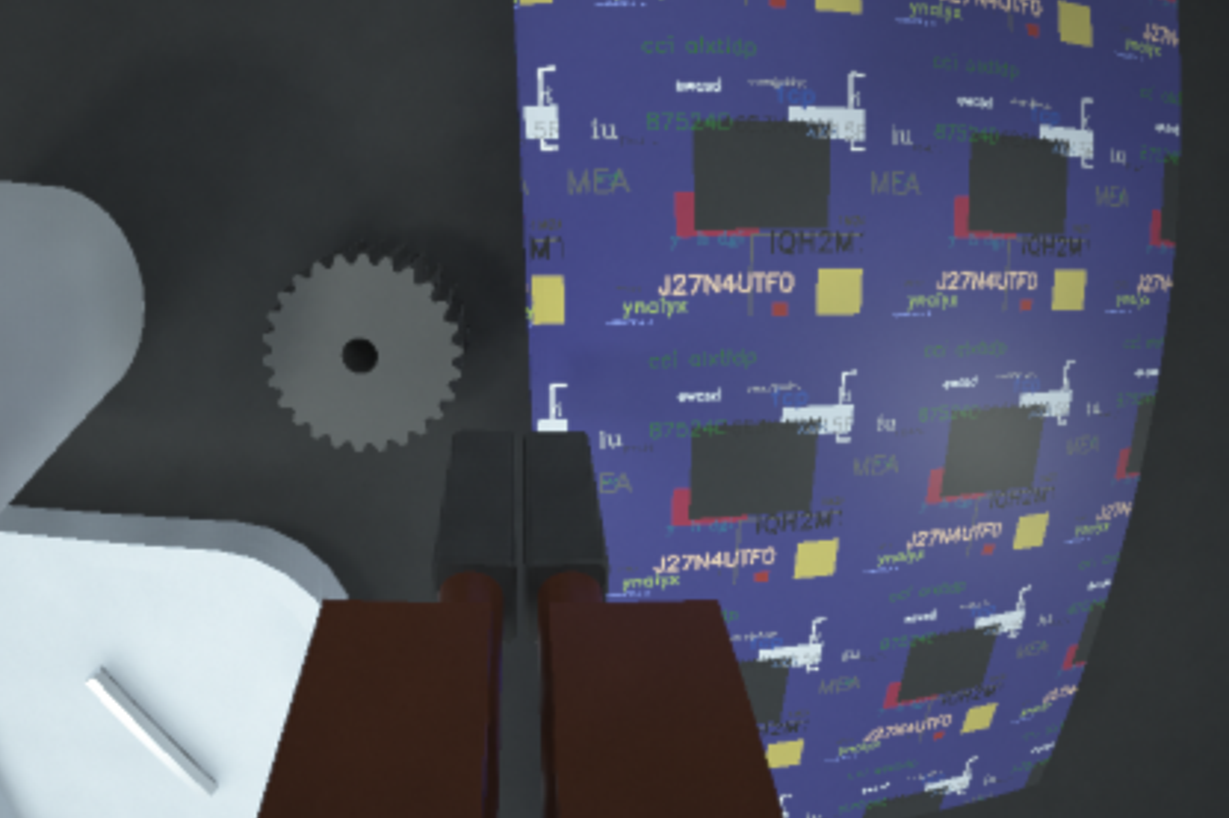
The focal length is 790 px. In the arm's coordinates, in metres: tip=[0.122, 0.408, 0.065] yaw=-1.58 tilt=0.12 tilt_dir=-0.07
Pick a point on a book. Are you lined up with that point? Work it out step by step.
Book: at (852, 317)
Spot straight below the gripper: (518, 379)
Offset right in the picture ≈ 0.067 m
Offset up in the picture ≈ 0.018 m
Picture right, in the arm's axes = (cos(yaw), sin(yaw)) = (cos(-1.58), sin(-1.58)) = (-0.009, -1.000)
Picture up, in the arm's axes = (-sin(yaw), cos(yaw)) = (1.000, -0.009)
Move = offset right * picture right + offset up * picture up = 0.067 * (-0.009, -1.000) + 0.018 * (1.000, -0.009) = (0.017, -0.067) m
Target = tip + move = (0.122, 0.408) + (0.017, -0.067) = (0.139, 0.341) m
Distance to move = sqrt(0.017^2 + (-0.067)^2) = 0.069 m
Lined up (within 0.02 m)? 0.069 >= 0.02, so no
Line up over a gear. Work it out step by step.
Gear: at (379, 314)
Spot straight below the gripper: (518, 379)
Offset right in the picture ≈ -0.025 m
Offset up in the picture ≈ 0.019 m
Picture right, in the arm's axes = (cos(yaw), sin(yaw)) = (cos(-1.58), sin(-1.58)) = (-0.009, -1.000)
Picture up, in the arm's axes = (-sin(yaw), cos(yaw)) = (1.000, -0.009)
Move = offset right * picture right + offset up * picture up = -0.025 * (-0.009, -1.000) + 0.019 * (1.000, -0.009) = (0.019, 0.025) m
Target = tip + move = (0.122, 0.408) + (0.019, 0.025) = (0.141, 0.433) m
Distance to move = sqrt(0.019^2 + 0.025^2) = 0.031 m
Lined up already (within 0.02 m)? 0.031 >= 0.02, so no
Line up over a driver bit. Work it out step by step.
Driver bit: at (152, 733)
Spot straight below the gripper: (518, 379)
Offset right in the picture ≈ -0.102 m
Offset up in the picture ≈ -0.100 m
Picture right, in the arm's axes = (cos(yaw), sin(yaw)) = (cos(-1.58), sin(-1.58)) = (-0.009, -1.000)
Picture up, in the arm's axes = (-sin(yaw), cos(yaw)) = (1.000, -0.009)
Move = offset right * picture right + offset up * picture up = -0.102 * (-0.009, -1.000) + (-0.100) * (1.000, -0.009) = (-0.099, 0.103) m
Target = tip + move = (0.122, 0.408) + (-0.099, 0.103) = (0.023, 0.511) m
Distance to move = sqrt((-0.099)^2 + 0.103^2) = 0.143 m
Lined up already (within 0.02 m)? 0.143 >= 0.02, so no
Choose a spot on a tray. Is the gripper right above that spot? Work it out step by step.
Tray: at (163, 651)
Spot straight below the gripper: (518, 379)
Offset right in the picture ≈ -0.093 m
Offset up in the picture ≈ -0.074 m
Picture right, in the arm's axes = (cos(yaw), sin(yaw)) = (cos(-1.58), sin(-1.58)) = (-0.009, -1.000)
Picture up, in the arm's axes = (-sin(yaw), cos(yaw)) = (1.000, -0.009)
Move = offset right * picture right + offset up * picture up = -0.093 * (-0.009, -1.000) + (-0.074) * (1.000, -0.009) = (-0.073, 0.094) m
Target = tip + move = (0.122, 0.408) + (-0.073, 0.094) = (0.049, 0.502) m
Distance to move = sqrt((-0.073)^2 + 0.094^2) = 0.119 m
Lined up (within 0.02 m)? 0.119 >= 0.02, so no
